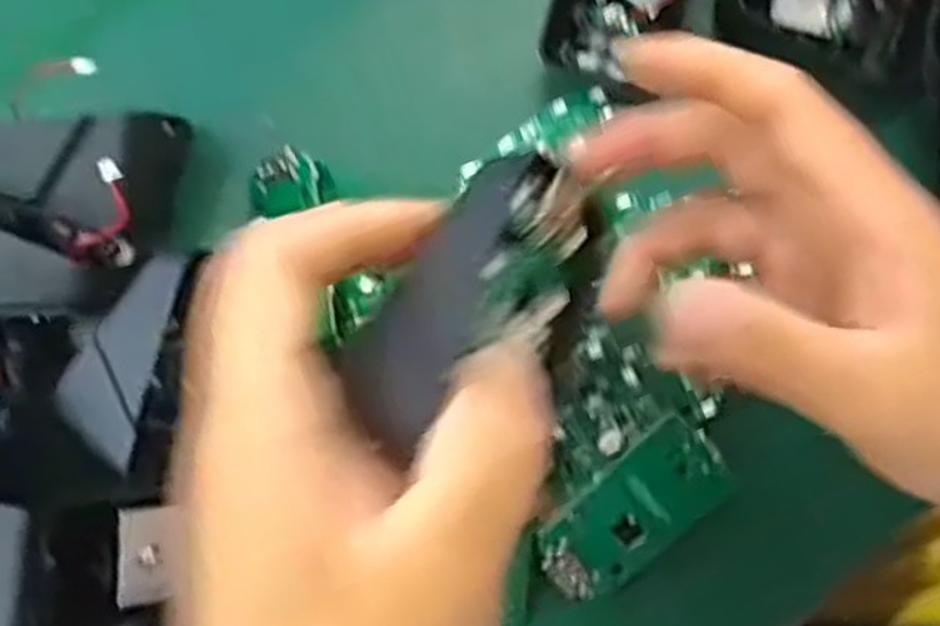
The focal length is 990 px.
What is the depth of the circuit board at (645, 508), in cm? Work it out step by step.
Edges: (544, 580), (716, 446)
Real size ≈ 6.7 cm
Size in the image = sqrt((716 - 544)^2 + (580 - 446)^2) = 218 px
Depth = focal length * real size / size in the image = 990 * 6.7 / 218 = 30.4 cm
